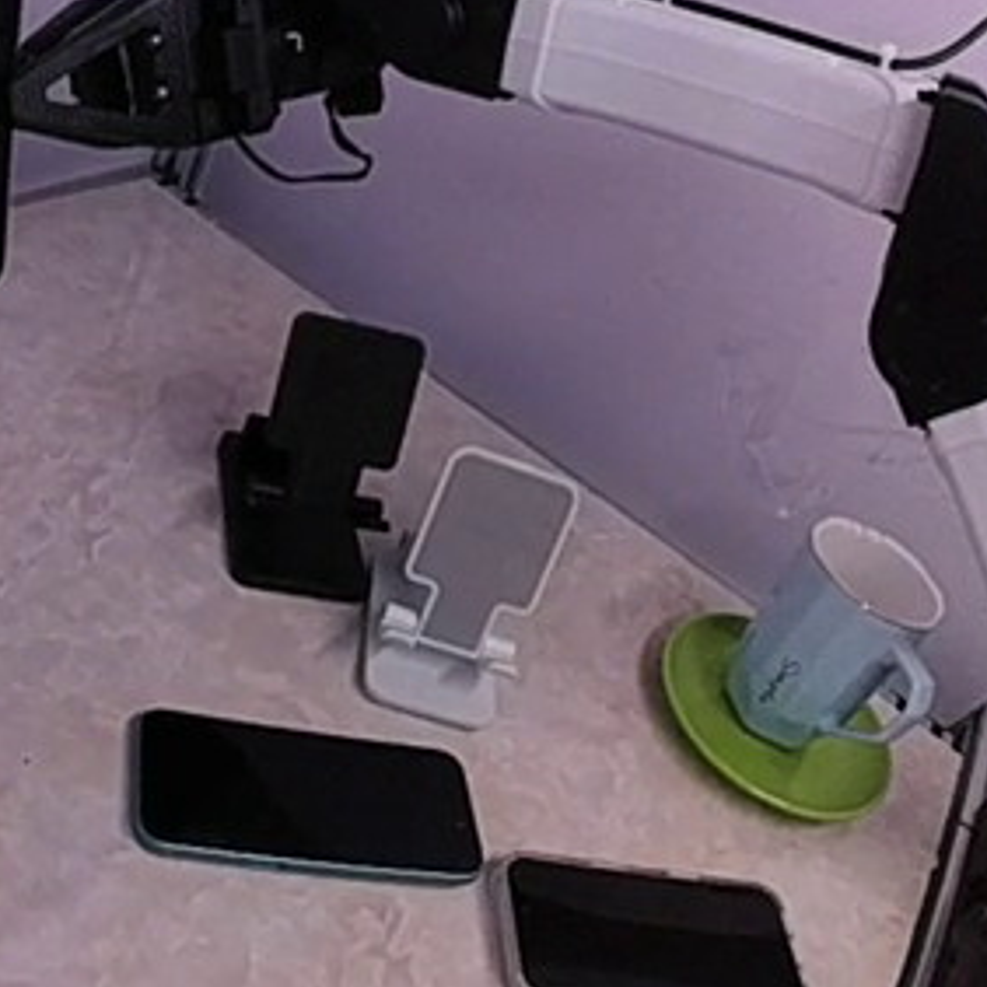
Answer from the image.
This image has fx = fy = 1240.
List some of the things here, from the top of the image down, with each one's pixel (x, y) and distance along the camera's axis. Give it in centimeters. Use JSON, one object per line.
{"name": "black phone stand", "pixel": [344, 397], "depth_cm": 59.6}
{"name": "white phone stand", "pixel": [446, 607], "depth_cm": 57.3}
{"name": "light blue mug", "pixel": [845, 624], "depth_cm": 58.2}
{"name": "green saucer", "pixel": [831, 778], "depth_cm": 62.7}
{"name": "black smartphone", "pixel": [267, 796], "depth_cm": 48.6}

